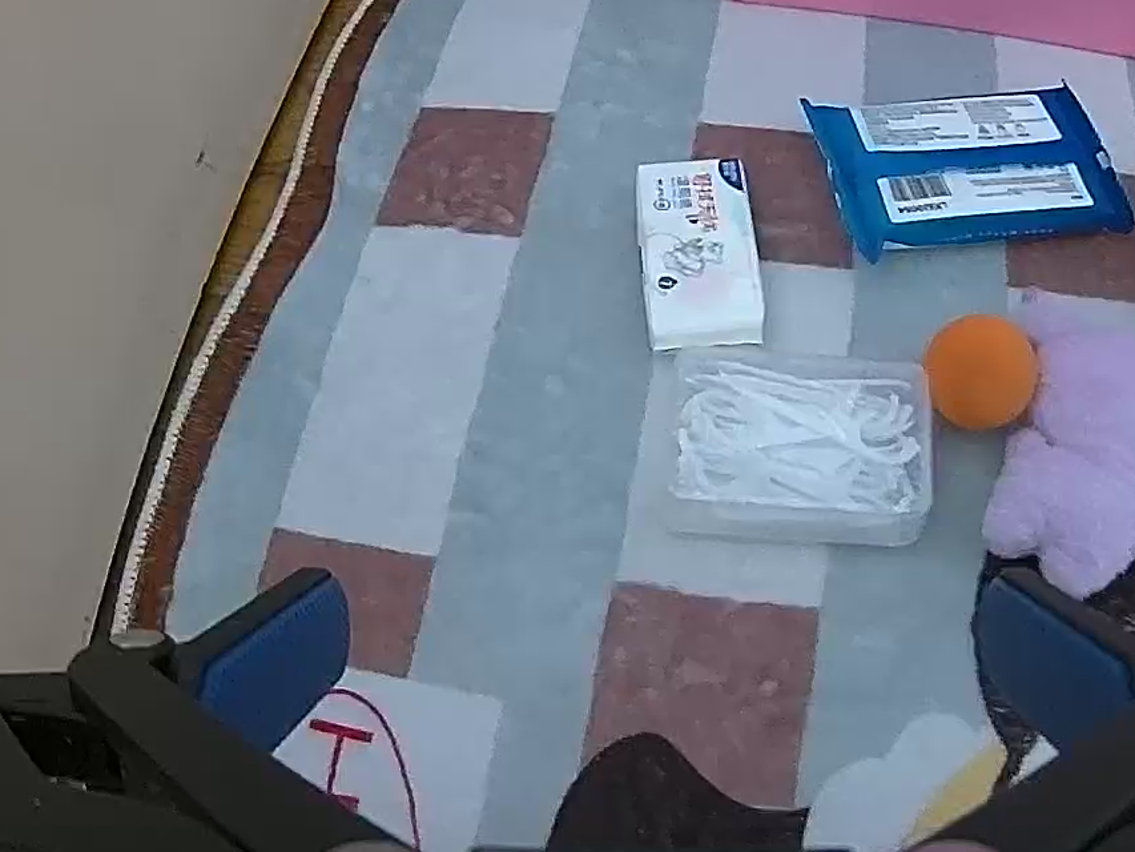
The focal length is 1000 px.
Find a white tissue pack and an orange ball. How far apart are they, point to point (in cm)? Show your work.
White tissue pack: pixel (701, 280), depth ≈ 36.5 cm
Orange ball: pixel (982, 364), depth ≈ 33.6 cm
Offset across the image ≈ 10.2 cm
Depth offset = 36.5 − 33.6 = 2.9 cm
Total distance = √(offset across the image² + depth offset²) = √(10.2² + 2.9²) = 10.6 cm
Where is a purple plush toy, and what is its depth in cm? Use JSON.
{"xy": [1123, 430], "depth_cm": 32.6}
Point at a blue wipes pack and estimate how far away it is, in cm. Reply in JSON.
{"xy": [938, 172], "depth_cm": 38.1}
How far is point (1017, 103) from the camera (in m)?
0.404
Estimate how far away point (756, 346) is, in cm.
36.5
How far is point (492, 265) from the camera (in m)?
0.400
